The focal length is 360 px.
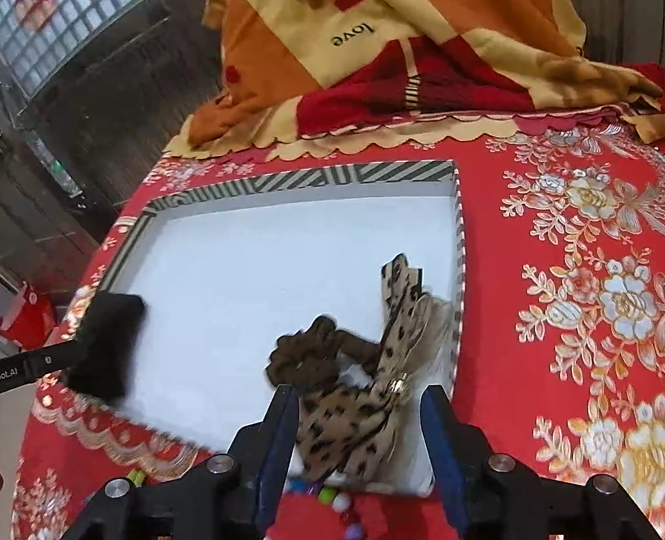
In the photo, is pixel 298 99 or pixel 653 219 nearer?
pixel 653 219

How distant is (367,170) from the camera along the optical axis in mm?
281

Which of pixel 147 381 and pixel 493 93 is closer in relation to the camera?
pixel 147 381

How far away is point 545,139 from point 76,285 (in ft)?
6.375

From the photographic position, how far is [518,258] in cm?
22.9

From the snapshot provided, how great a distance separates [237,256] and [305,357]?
0.137 metres

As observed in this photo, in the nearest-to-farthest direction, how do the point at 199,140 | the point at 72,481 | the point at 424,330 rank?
the point at 424,330 < the point at 72,481 < the point at 199,140

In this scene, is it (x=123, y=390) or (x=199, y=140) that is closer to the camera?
(x=123, y=390)

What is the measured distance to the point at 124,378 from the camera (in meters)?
0.266

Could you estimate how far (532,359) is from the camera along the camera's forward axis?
0.183 meters

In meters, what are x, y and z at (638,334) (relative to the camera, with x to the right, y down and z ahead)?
(0.197, 0.036, 0.164)

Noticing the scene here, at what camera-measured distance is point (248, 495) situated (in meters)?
0.067

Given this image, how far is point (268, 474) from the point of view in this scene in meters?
0.076

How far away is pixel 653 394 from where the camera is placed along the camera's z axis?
0.456 feet

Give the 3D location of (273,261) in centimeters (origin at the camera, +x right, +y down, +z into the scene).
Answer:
(-4.8, -0.7, 29.1)

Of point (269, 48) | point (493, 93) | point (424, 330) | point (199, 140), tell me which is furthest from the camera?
point (199, 140)

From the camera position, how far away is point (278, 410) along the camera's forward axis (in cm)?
10.1

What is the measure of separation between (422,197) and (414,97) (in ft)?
0.510

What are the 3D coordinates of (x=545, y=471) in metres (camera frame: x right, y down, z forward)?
(0.112, 0.105, 0.142)

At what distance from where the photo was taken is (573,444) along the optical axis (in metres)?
0.144

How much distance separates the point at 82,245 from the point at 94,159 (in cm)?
39.2

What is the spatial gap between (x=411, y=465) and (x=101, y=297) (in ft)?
0.962

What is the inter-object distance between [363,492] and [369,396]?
0.058m
